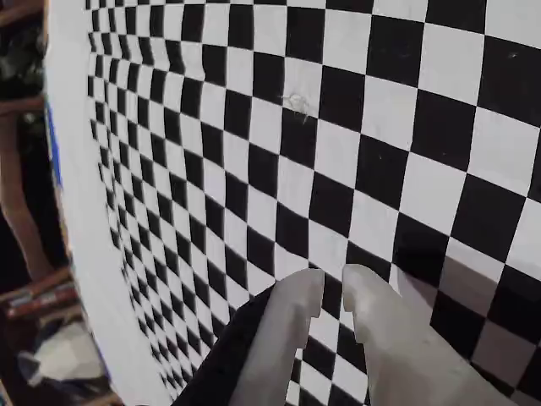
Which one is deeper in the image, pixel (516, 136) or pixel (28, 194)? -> pixel (28, 194)
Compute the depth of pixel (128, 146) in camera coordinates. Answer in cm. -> 30.9
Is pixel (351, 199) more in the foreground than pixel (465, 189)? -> no
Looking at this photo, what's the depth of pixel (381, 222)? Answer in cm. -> 15.6
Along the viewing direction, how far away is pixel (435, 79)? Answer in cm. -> 12.5
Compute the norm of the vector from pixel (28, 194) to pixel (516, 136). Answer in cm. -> 93.6
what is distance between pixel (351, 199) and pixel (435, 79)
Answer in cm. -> 5.6
